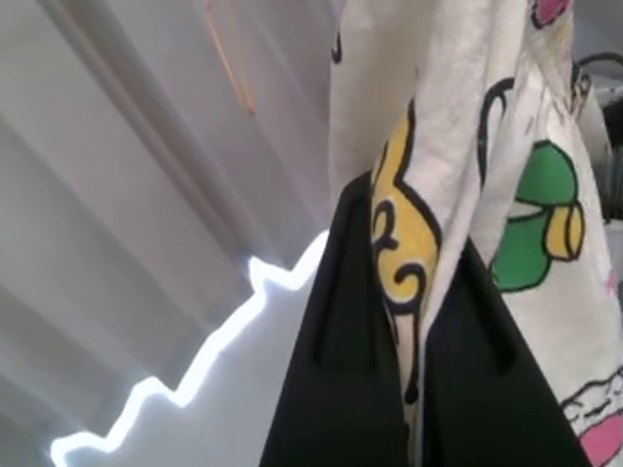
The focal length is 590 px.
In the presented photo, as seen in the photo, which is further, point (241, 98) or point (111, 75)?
point (241, 98)

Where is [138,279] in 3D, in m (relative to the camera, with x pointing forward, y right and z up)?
(1.398, -0.401, -0.106)

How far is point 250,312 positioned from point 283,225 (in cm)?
24.7

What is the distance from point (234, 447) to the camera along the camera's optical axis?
1.298 m

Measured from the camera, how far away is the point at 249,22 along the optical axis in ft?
4.134

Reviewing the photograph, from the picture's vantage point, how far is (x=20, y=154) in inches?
43.46

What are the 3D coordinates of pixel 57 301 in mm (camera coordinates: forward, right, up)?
(1295, -545, -145)

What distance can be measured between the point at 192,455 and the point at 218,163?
0.652m

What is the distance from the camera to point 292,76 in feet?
4.604

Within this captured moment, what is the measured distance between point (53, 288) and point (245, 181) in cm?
48.9

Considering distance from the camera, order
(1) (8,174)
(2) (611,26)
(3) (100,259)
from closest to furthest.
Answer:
1. (1) (8,174)
2. (3) (100,259)
3. (2) (611,26)

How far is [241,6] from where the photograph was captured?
123.4 centimetres

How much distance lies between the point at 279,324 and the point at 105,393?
45.1 cm

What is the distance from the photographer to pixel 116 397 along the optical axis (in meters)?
1.466

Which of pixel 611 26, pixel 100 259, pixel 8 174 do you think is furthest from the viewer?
pixel 611 26

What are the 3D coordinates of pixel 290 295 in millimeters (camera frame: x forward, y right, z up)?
(1502, -51, -156)

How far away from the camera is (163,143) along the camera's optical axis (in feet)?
4.191

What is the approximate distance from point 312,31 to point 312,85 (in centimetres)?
13.4

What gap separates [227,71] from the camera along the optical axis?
1285mm

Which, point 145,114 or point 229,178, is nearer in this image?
point 145,114

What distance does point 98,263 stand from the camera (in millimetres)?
1309

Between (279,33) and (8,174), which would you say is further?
(279,33)

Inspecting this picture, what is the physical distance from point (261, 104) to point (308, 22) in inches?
8.69
